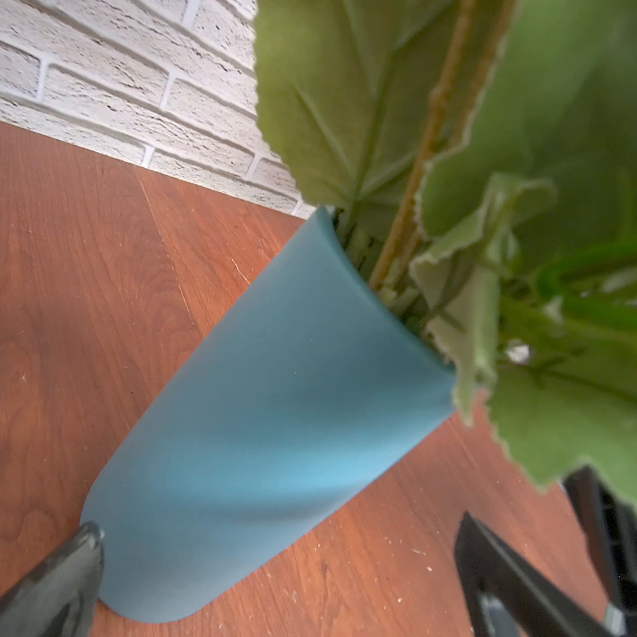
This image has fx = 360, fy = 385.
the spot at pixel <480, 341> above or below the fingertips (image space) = above
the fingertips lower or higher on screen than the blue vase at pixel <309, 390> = lower
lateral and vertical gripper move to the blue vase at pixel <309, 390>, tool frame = 0.8 centimetres to the right / 2.7 centimetres up
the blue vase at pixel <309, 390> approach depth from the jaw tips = 2.1 centimetres
